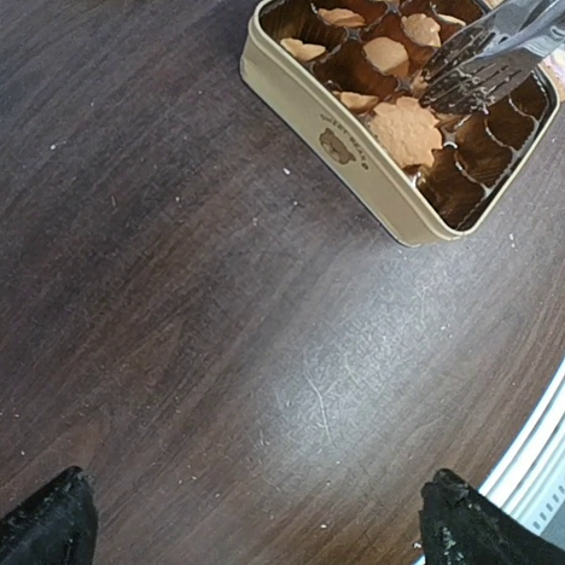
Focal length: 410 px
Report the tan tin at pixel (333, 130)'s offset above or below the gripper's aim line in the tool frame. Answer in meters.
up 0.078 m
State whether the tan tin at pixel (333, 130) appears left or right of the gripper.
right
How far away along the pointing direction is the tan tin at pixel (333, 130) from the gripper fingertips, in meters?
0.176 m
